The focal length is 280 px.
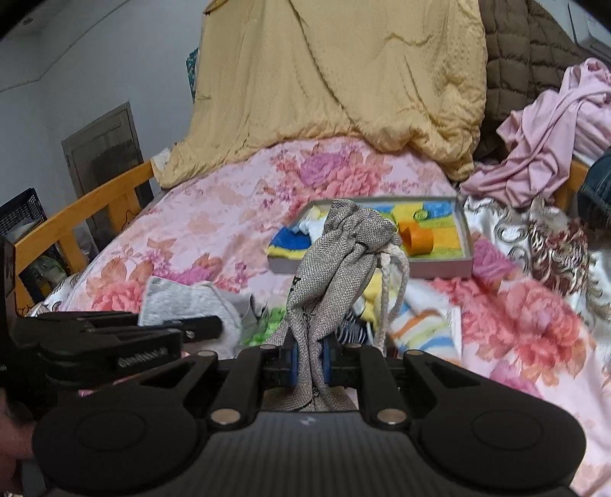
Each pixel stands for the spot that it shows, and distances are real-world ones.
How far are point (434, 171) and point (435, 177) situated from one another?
38 millimetres

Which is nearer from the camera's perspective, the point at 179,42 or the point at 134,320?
the point at 134,320

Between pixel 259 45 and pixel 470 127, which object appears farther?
pixel 259 45

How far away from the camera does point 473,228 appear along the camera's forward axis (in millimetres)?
498

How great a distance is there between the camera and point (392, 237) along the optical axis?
5.43 inches

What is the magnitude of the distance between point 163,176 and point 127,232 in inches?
14.67

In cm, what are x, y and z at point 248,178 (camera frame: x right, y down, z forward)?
(-17.7, -25.5, 78.2)

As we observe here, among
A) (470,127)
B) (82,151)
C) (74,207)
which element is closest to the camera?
(74,207)

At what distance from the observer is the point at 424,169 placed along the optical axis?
0.693 meters

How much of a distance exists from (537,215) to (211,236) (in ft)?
2.163

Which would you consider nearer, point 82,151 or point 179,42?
point 179,42

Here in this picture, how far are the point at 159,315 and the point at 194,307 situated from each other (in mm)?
32

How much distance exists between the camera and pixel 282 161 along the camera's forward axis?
792 millimetres

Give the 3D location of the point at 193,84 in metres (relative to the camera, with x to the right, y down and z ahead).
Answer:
(-0.604, -0.941, 1.158)

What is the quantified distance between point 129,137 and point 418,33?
1.690 meters

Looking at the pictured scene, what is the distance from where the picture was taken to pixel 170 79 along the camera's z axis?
1174 millimetres

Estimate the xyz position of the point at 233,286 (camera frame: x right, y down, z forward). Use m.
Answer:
(-0.136, 0.037, 0.494)

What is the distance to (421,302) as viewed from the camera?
27.5 centimetres

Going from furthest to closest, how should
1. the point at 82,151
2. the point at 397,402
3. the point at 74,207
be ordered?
the point at 82,151 > the point at 74,207 > the point at 397,402

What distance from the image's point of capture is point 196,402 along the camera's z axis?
0.065 metres

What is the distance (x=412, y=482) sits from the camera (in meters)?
0.036

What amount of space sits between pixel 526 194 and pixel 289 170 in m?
0.614

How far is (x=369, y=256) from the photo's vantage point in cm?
13.6
